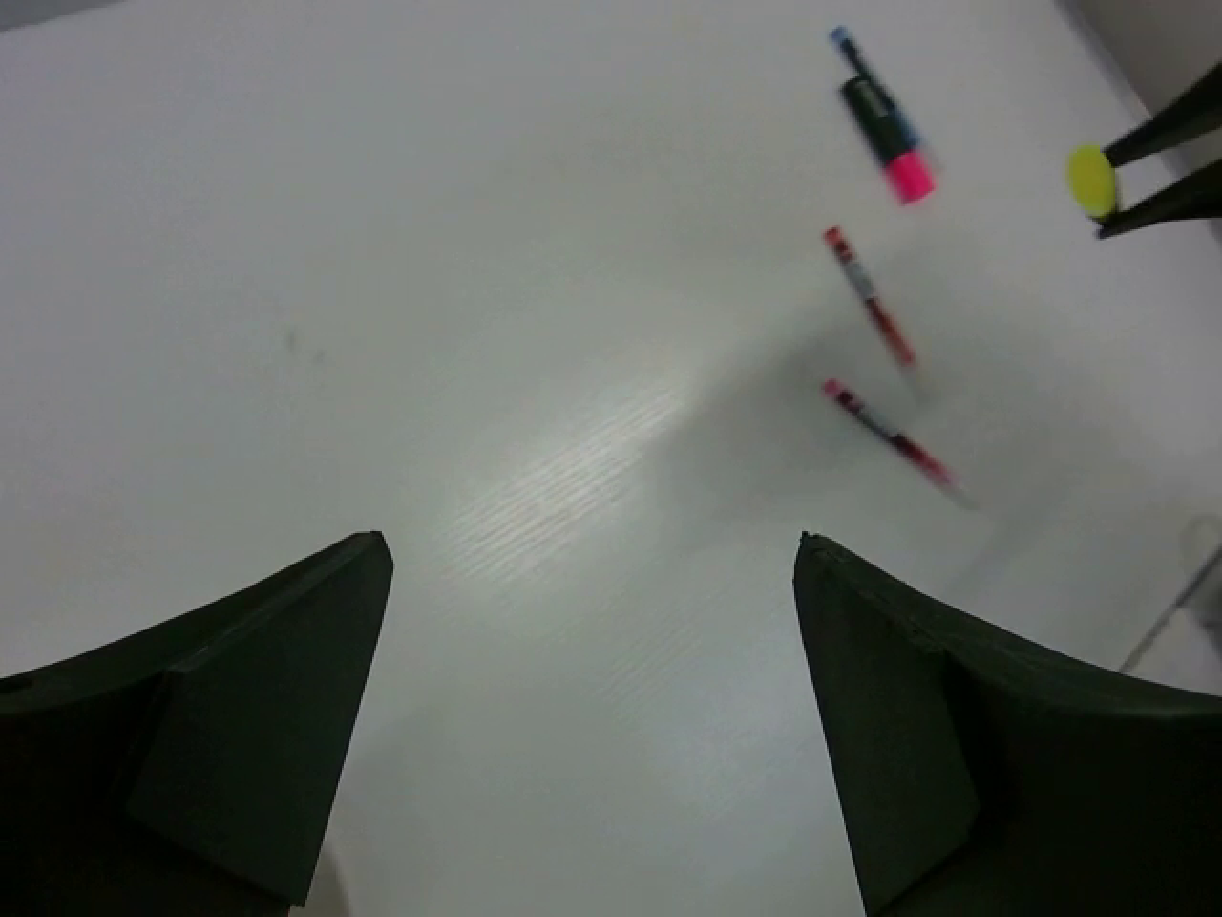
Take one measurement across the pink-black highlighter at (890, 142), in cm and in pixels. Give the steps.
Actual size ≈ 10.7 cm
Endpoints: (853, 77), (921, 197)
Size in pixels = √((921 - 853)² + (197 - 77)²) = 138 px
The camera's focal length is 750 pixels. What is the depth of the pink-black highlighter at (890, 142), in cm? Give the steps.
Depth = focal length × actual size / size in pixels = 750 × 10.7 / 138 = 58.2 cm
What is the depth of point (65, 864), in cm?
6.7
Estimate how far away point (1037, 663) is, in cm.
8.2
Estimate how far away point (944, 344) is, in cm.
55.0
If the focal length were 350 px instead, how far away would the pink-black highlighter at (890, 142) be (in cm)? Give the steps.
Depth = focal length × actual size / size in pixels = 350 × 10.7 / 138 = 27.1 cm
